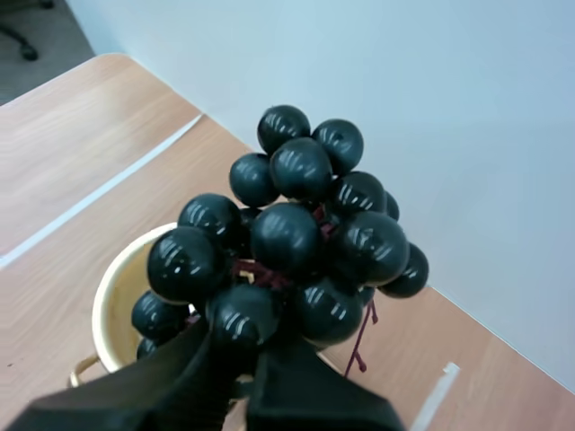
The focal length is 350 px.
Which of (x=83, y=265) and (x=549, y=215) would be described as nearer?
(x=549, y=215)

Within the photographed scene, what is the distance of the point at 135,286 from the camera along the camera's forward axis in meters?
0.350

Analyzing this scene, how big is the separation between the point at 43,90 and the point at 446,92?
0.562m

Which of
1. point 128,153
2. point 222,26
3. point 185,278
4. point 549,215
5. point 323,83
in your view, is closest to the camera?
point 185,278

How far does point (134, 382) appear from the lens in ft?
0.197

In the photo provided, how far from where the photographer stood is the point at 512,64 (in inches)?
7.60

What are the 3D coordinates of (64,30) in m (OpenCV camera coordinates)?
(-1.042, -0.871, 1.593)

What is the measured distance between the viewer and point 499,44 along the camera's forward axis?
0.626 feet

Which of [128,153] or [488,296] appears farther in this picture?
[128,153]

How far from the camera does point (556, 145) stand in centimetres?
20.7

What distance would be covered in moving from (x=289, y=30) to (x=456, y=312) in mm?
344

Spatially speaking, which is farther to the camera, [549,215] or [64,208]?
[64,208]

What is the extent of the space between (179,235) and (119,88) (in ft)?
1.730

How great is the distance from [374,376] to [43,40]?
6.385 ft

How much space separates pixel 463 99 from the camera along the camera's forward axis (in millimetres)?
227

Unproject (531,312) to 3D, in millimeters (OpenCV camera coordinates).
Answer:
(226, 87, 322)

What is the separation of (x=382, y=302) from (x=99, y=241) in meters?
0.338

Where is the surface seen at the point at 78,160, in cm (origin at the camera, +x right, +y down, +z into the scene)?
(-28.2, -7.9, 46.1)

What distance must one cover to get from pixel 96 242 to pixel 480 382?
0.453 meters

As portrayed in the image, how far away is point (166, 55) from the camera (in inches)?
18.72

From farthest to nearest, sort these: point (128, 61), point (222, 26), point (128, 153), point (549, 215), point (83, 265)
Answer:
point (128, 61)
point (128, 153)
point (83, 265)
point (222, 26)
point (549, 215)

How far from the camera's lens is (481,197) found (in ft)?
0.893

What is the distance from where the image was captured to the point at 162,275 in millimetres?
95
